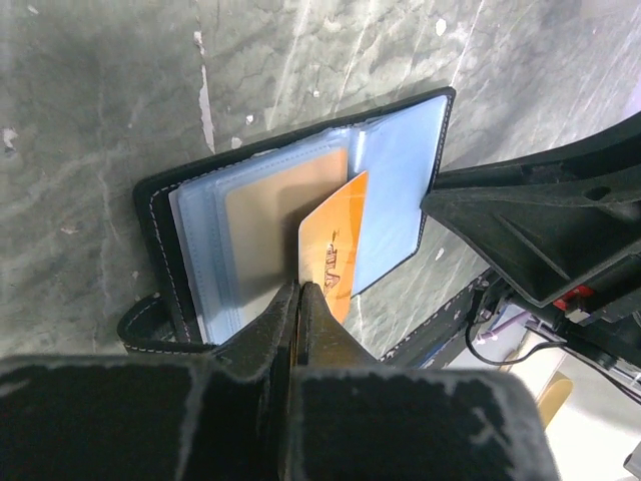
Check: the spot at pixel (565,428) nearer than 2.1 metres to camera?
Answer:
yep
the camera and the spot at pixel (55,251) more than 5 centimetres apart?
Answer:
yep
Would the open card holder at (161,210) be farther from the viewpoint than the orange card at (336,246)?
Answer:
nope
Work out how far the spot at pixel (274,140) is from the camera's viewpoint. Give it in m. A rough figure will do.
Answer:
around 0.13 metres
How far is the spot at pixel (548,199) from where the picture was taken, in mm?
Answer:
around 173 millimetres
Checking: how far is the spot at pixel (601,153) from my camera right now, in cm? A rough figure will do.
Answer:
around 18 centimetres
